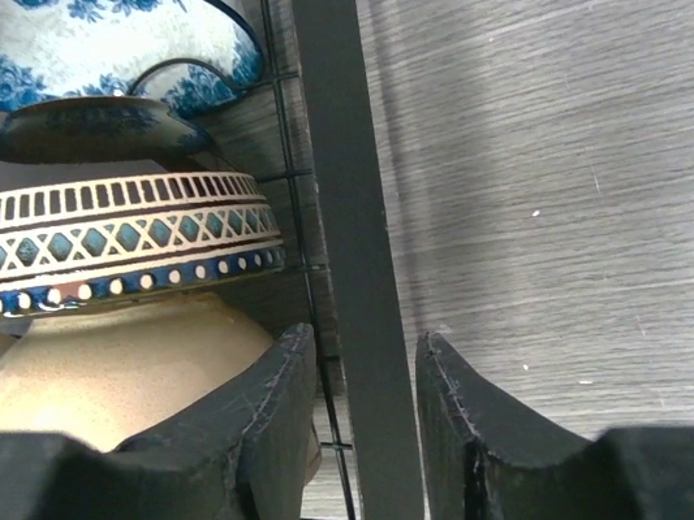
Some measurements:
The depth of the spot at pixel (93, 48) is 23.4 cm.
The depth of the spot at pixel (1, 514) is 3.2 cm.
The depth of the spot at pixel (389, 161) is 22.0 cm.
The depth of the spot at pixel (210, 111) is 24.2 cm.
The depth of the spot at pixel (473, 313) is 21.4 cm.
